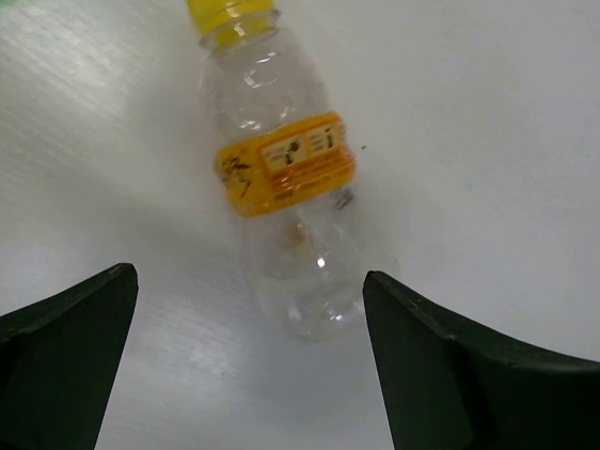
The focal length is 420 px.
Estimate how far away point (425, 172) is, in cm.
22.6
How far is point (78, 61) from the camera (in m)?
0.174
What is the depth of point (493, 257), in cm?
25.3
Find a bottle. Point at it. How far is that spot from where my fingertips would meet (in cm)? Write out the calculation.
Where the fingertips would meet: at (247, 277), depth ≈ 14.9 cm
Bottle: at (284, 161), depth ≈ 15.3 cm
Ahead = object depth - fingertip depth = 15.3 - 14.9 = 0.4 cm
Right of the fingertips ≈ 1.3 cm
Down from the fingertips ≈ -4.2 cm
Distance = √(ahead² + right² + down²) = √(0.4² + 1.3² + (-4.2)²) = 4.4 cm
